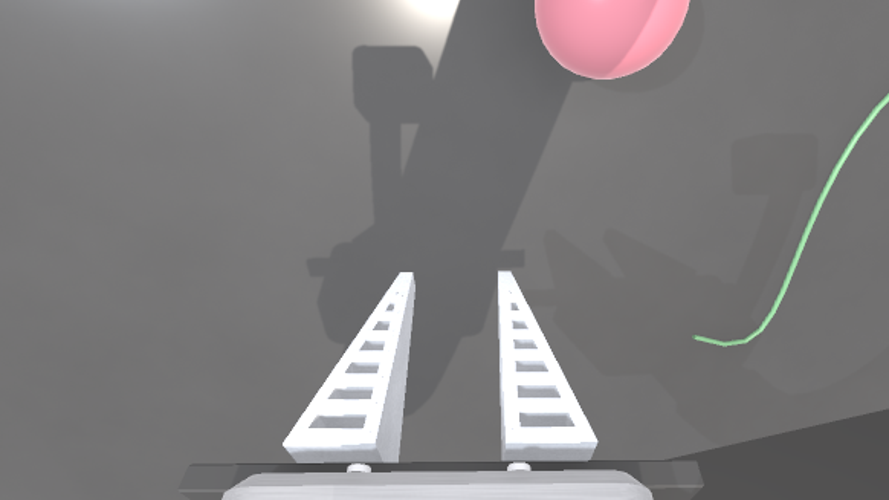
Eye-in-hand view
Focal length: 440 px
Prompt: The ball — how far ahead of the fingertips along the approach axis? Round it.
Response: 3in or so.

Prompt: Quick one: lateral offset from the jaws to the spot at pixel x=0, y=361? Round it.
Response: Approximately 11in to the left.

Prompt: whats the distance to the spot at pixel x=692, y=164 from the gripper fingers
Round it.
Response: It measures 8in.

Prompt: The spot at pixel x=871, y=141 closer than 4.9in to the fingertips? True or false?
Response: False

Prompt: To center the gripper on the ball, go left or right?
Response: For the ball, it's right.

